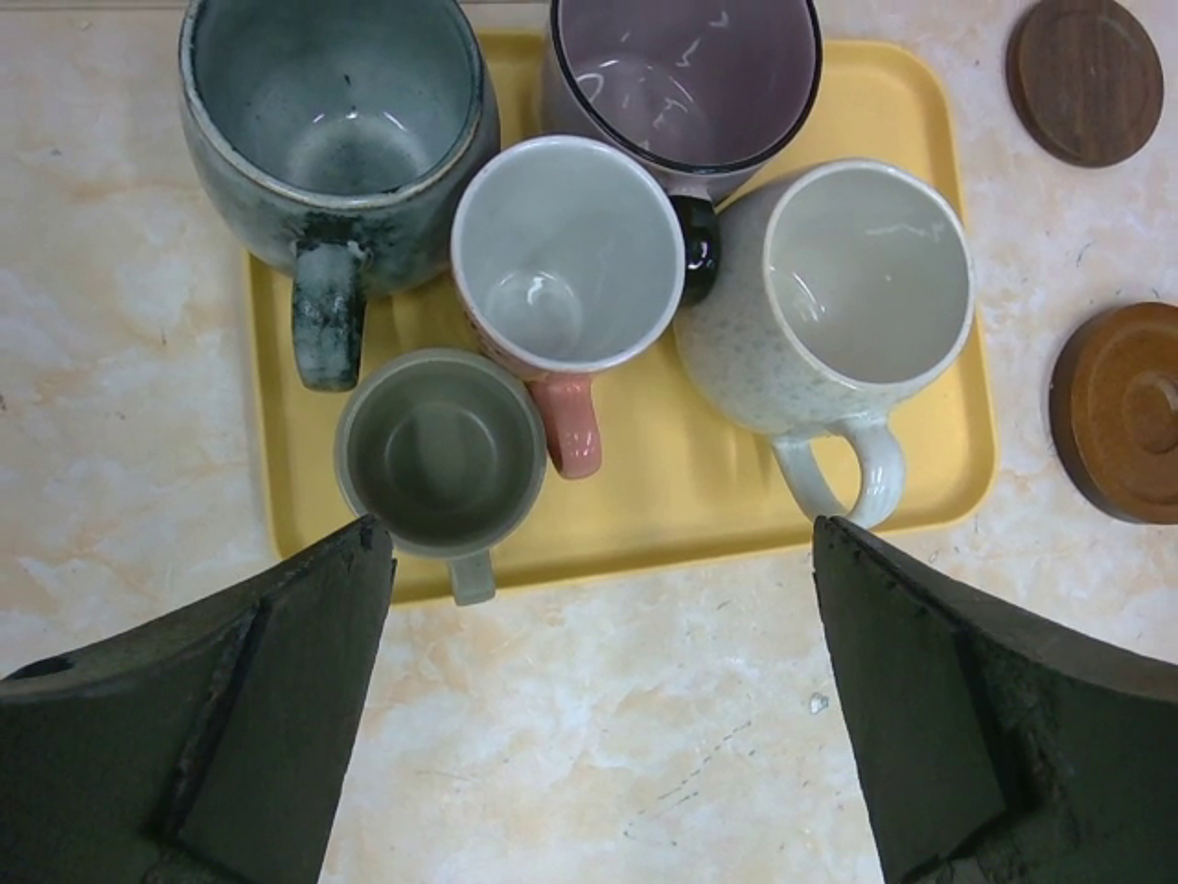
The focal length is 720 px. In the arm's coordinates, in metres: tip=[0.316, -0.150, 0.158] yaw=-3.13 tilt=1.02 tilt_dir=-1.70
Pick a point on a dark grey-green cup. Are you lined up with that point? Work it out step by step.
Dark grey-green cup: at (438, 437)
Going straight down, the gripper lands at: (530, 538)
Error right in the picture ≈ -0.036 m
Error up in the picture ≈ 0.038 m
Picture right, in the arm's axes = (cos(yaw), sin(yaw)) = (cos(-3.13), sin(-3.13)) = (-1.000, -0.012)
Picture up, in the arm's axes = (-sin(yaw), cos(yaw)) = (0.012, -1.000)
Move = error right × picture right + error up × picture up = -0.036 × (-1.000, -0.012) + 0.038 × (0.012, -1.000) = (0.036, -0.038) m
Target = tip + move = (0.316, -0.150) + (0.036, -0.038) = (0.352, -0.188) m
Distance to move = √(0.036² + (-0.038)²) = 0.052 m
Lined up (within 0.02 m)? 0.052 ≥ 0.02, so no
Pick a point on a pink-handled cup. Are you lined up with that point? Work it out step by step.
Pink-handled cup: at (565, 240)
Going straight down, the gripper lands at: (530, 538)
Error right in the picture ≈ 0.007 m
Error up in the picture ≈ 0.106 m
Picture right, in the arm's axes = (cos(yaw), sin(yaw)) = (cos(-3.13), sin(-3.13)) = (-1.000, -0.012)
Picture up, in the arm's axes = (-sin(yaw), cos(yaw)) = (0.012, -1.000)
Move = error right × picture right + error up × picture up = 0.007 × (-1.000, -0.012) + 0.106 × (0.012, -1.000) = (-0.006, -0.106) m
Target = tip + move = (0.316, -0.150) + (-0.006, -0.106) = (0.310, -0.256) m
Distance to move = √((-0.006)² + (-0.106)²) = 0.106 m
Lined up (within 0.02 m)? 0.106 ≥ 0.02, so no
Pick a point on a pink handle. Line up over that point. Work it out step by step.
Pink handle: at (562, 396)
Going straight down, the gripper lands at: (530, 538)
Error right in the picture ≈ 0.002 m
Error up in the picture ≈ 0.043 m
Picture right, in the arm's axes = (cos(yaw), sin(yaw)) = (cos(-3.13), sin(-3.13)) = (-1.000, -0.012)
Picture up, in the arm's axes = (-sin(yaw), cos(yaw)) = (0.012, -1.000)
Move = error right × picture right + error up × picture up = 0.002 × (-1.000, -0.012) + 0.043 × (0.012, -1.000) = (-0.001, -0.043) m
Target = tip + move = (0.316, -0.150) + (-0.001, -0.043) = (0.315, -0.193) m
Distance to move = √((-0.001)² + (-0.043)²) = 0.043 m
Lined up to begin with (within 0.02 m)? 0.043 ≥ 0.02, so no
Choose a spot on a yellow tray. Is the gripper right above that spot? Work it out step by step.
Yellow tray: at (689, 488)
Going straight down, the gripper lands at: (530, 538)
Error right in the picture ≈ 0.066 m
Error up in the picture ≈ 0.020 m
Picture right, in the arm's axes = (cos(yaw), sin(yaw)) = (cos(-3.13), sin(-3.13)) = (-1.000, -0.012)
Picture up, in the arm's axes = (-sin(yaw), cos(yaw)) = (0.012, -1.000)
Move = error right × picture right + error up × picture up = 0.066 × (-1.000, -0.012) + 0.020 × (0.012, -1.000) = (-0.066, -0.021) m
Target = tip + move = (0.316, -0.150) + (-0.066, -0.021) = (0.250, -0.171) m
Distance to move = √((-0.066)² + (-0.021)²) = 0.069 m
Lined up (within 0.02 m)? 0.069 ≥ 0.02, so no
